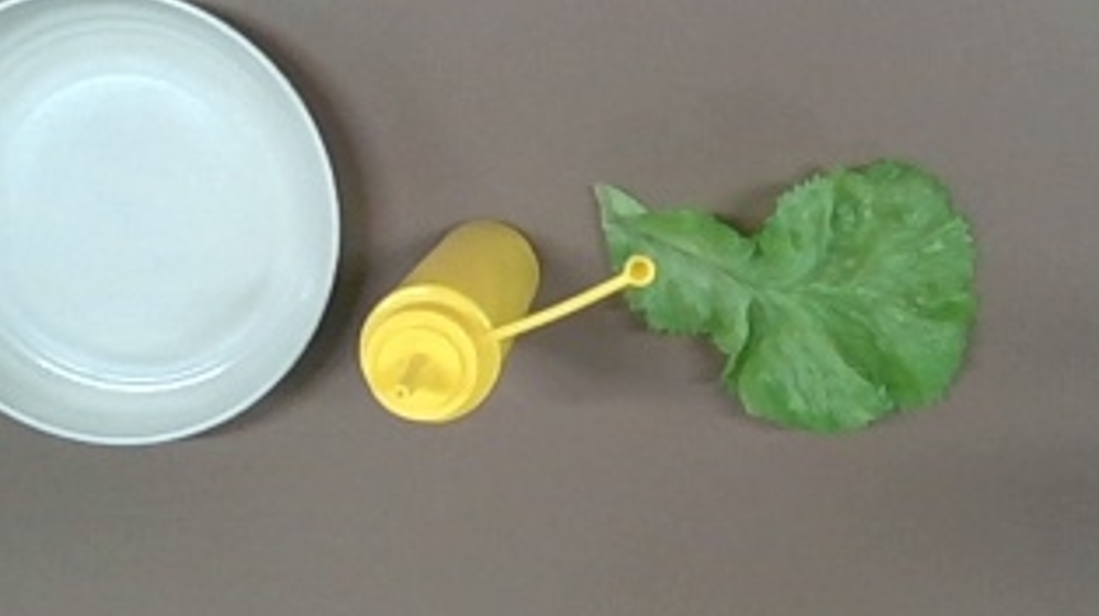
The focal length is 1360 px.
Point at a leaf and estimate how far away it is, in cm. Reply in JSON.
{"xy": [841, 309], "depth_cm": 57.3}
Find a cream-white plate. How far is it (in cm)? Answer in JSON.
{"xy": [103, 194], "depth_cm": 58.7}
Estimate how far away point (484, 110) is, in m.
0.581
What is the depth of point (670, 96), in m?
0.578
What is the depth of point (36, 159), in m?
0.585
